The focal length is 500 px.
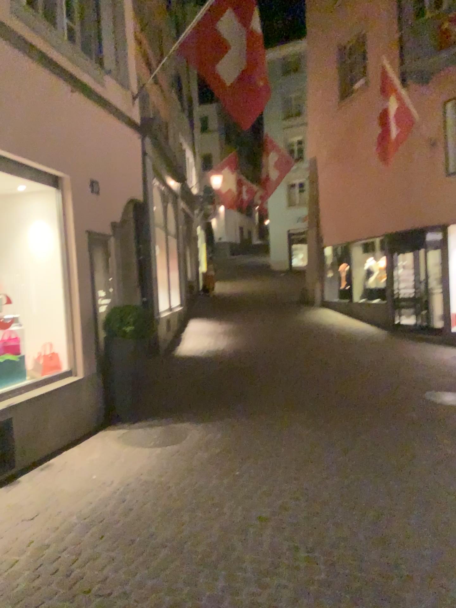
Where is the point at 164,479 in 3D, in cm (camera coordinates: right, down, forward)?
(-49, 140, 387)

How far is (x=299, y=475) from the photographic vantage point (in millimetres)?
4055

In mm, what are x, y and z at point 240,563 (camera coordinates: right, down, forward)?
(73, 1501, 2846)

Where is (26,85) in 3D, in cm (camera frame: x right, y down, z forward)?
(-177, -187, 444)

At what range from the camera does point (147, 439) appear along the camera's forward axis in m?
4.72

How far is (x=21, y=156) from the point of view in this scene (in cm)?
440

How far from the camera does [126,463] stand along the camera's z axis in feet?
13.7

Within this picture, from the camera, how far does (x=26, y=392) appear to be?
4430 mm

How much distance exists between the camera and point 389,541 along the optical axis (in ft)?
10.3

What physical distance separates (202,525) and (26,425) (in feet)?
6.36

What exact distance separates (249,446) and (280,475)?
24.0 inches

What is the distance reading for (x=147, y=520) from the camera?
3.27 metres

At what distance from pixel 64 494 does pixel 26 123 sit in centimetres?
313

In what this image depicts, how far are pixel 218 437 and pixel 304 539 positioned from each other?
1.78 metres

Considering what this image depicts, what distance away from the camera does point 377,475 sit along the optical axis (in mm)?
4145

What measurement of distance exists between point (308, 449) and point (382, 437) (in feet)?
2.87

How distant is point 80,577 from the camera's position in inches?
104
